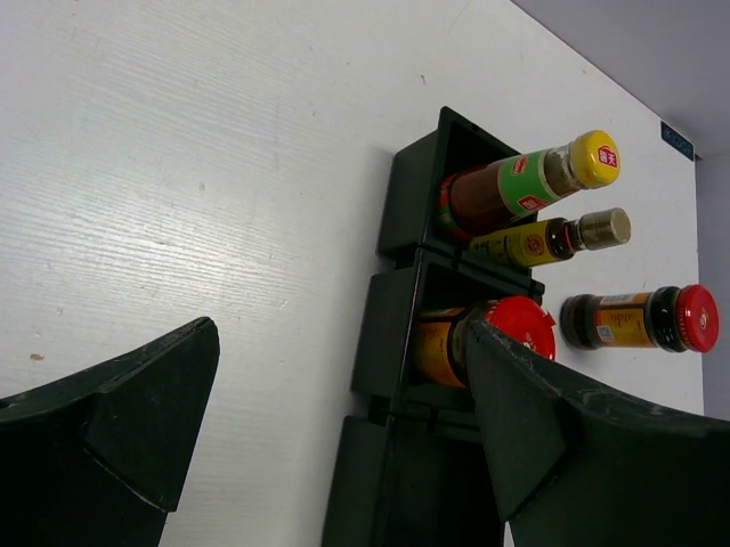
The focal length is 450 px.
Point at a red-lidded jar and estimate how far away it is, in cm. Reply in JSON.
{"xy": [670, 318], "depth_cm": 42.0}
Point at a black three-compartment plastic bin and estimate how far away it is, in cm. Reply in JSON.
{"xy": [412, 487], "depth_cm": 39.1}
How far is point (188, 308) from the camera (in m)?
0.315
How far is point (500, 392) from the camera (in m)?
0.112
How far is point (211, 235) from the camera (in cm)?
32.9
